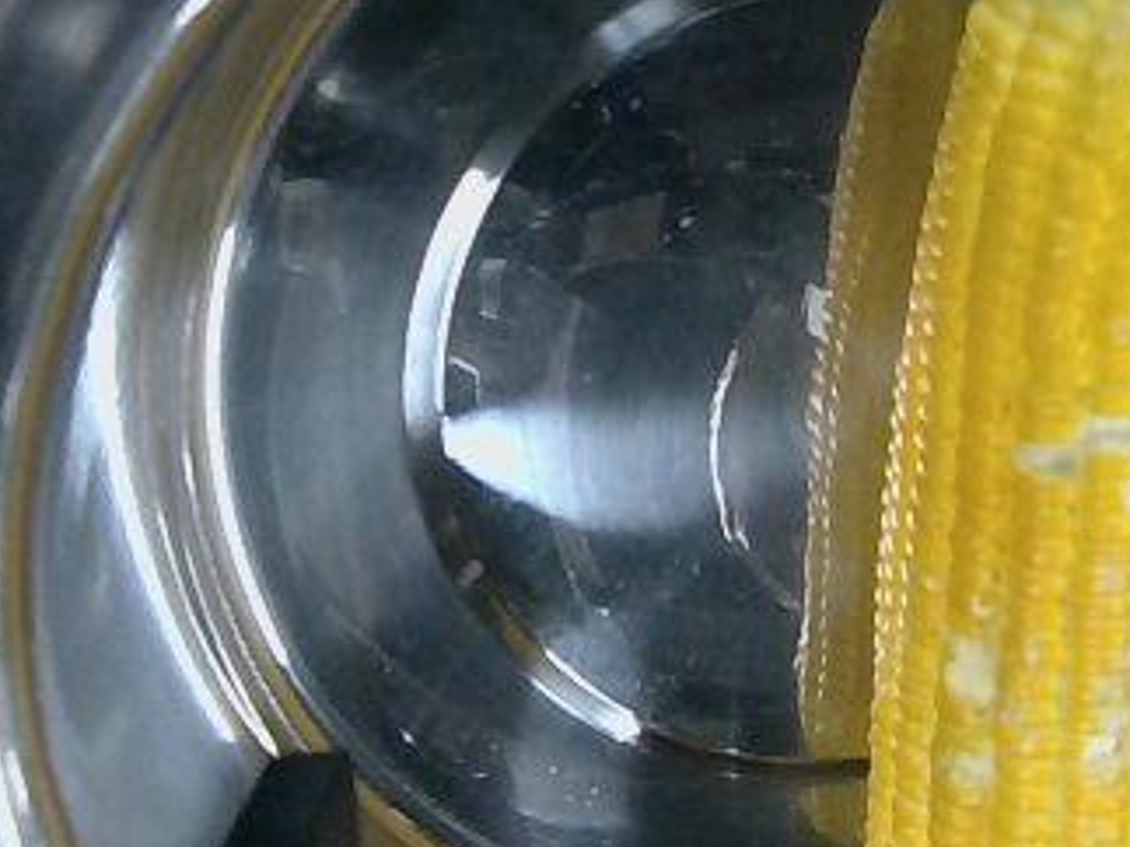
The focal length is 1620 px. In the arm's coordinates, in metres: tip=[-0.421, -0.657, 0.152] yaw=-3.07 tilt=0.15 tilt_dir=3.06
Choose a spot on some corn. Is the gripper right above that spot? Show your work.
Corn: pixel (1079, 320)
Spot straight below the gripper: (692, 464)
Gap right in the picture ≈ 0.044 m
Gap up in the picture ≈ 0.033 m
Picture right, in the arm's axes = (cos(yaw), sin(yaw)) = (cos(-3.07), sin(-3.07)) = (-0.997, -0.072)
Picture up, in the arm's axes = (-sin(yaw), cos(yaw)) = (0.072, -0.997)
Move = gap right * picture right + gap up * picture up = 0.044 * (-0.997, -0.072) + 0.033 * (0.072, -0.997) = (-0.041, -0.036) m
New position = tip + move = (-0.421, -0.657) + (-0.041, -0.036) = (-0.462, -0.693) m
Length of the move = sqrt((-0.041)^2 + (-0.036)^2) = 0.055 m
Lined up (within 0.02 m)? 0.055 >= 0.02, so no
